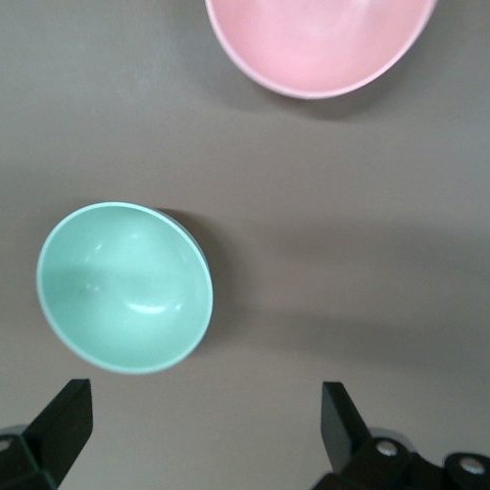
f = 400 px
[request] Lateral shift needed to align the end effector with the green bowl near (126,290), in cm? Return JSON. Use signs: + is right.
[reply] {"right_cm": -8.4}
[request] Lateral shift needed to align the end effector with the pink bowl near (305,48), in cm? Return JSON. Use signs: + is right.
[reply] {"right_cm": 6.0}
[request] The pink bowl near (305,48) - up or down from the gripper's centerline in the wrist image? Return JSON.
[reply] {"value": "up"}
